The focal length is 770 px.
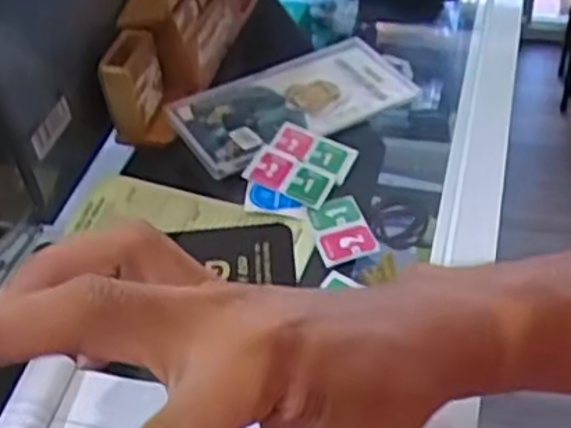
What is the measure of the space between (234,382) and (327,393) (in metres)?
0.031

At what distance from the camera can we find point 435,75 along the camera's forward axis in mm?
1055

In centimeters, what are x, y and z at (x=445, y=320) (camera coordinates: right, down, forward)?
(5.9, 3.9, 28.1)

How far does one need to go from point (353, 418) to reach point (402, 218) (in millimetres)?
565

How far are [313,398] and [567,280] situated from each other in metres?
0.130

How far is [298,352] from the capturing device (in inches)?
9.25

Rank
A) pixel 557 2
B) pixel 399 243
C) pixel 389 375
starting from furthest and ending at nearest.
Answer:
1. pixel 557 2
2. pixel 399 243
3. pixel 389 375

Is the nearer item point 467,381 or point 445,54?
point 467,381

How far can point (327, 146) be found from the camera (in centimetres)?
51.1

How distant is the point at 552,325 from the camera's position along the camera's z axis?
301 mm

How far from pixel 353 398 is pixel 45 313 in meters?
0.096

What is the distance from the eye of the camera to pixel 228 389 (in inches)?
8.89

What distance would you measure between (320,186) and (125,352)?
28.1cm

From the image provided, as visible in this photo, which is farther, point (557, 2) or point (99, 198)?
point (557, 2)

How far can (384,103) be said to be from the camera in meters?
0.556

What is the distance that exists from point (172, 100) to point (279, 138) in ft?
0.317

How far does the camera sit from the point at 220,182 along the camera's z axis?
508mm

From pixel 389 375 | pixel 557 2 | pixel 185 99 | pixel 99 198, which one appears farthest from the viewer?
pixel 557 2

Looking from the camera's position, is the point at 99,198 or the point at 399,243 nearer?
the point at 99,198

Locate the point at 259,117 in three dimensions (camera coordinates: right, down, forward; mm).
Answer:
(-18, -68, 542)

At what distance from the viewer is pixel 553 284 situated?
0.995 feet

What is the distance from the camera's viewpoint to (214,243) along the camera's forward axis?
468 mm

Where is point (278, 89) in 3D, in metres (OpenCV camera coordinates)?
(-0.005, -0.091, 0.568)
